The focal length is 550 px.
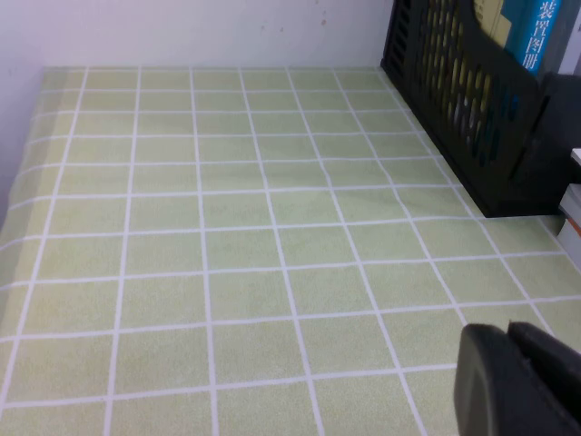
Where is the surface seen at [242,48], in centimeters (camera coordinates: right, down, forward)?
(-5.2, -18.4, 58.0)

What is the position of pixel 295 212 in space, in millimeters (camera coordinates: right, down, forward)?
(2, -9, 397)

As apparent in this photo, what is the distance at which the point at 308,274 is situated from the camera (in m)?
0.348

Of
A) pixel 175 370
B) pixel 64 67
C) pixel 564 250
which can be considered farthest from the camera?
pixel 64 67

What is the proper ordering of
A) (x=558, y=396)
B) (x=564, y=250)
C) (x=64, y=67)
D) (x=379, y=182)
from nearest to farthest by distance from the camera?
(x=558, y=396), (x=564, y=250), (x=379, y=182), (x=64, y=67)

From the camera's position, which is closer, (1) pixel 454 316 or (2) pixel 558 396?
(2) pixel 558 396

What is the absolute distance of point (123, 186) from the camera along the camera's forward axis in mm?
407

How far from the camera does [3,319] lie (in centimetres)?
30.6

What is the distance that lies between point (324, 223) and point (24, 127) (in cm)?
38.7

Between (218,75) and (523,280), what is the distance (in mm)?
358

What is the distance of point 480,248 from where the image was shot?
1.252 feet

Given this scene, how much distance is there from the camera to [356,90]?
0.562 m

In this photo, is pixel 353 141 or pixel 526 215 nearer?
pixel 526 215

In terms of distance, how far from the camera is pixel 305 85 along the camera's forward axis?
1.841ft

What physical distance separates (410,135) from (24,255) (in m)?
0.327

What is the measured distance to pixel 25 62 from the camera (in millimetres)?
554

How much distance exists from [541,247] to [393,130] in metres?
0.174

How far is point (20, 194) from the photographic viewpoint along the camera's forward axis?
0.397 meters

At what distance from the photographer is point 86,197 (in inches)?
15.51

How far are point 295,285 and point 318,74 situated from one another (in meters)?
0.317

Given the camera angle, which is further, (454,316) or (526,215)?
(526,215)

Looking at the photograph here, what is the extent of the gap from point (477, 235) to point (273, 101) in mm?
239

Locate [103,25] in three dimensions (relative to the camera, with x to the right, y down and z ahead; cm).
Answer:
(-18.4, -19.4, 54.4)
